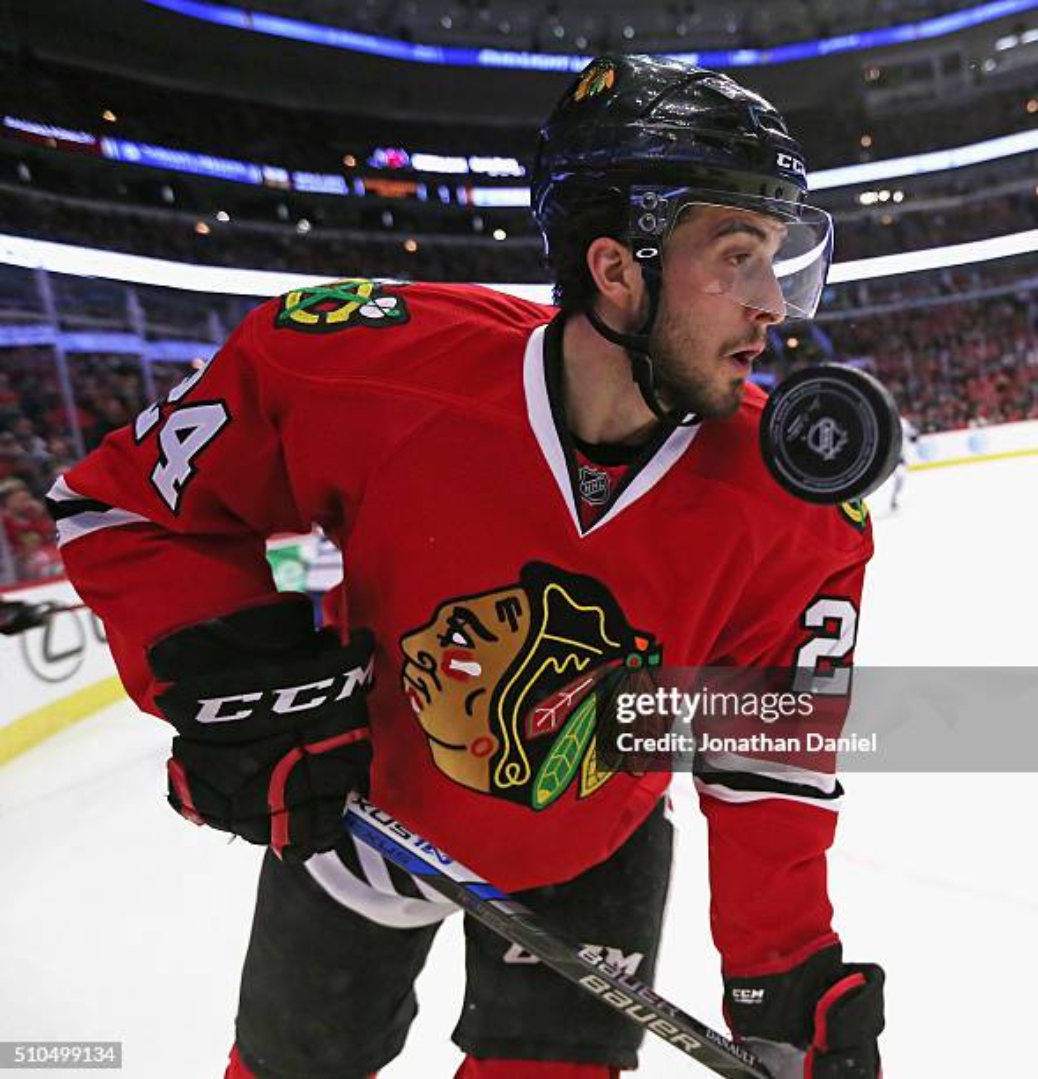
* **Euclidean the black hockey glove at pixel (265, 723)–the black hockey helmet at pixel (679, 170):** 0.66 m
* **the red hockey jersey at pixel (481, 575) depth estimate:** 1.35 m
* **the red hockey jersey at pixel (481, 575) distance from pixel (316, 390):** 0.24 m
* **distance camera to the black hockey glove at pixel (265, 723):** 1.32 m
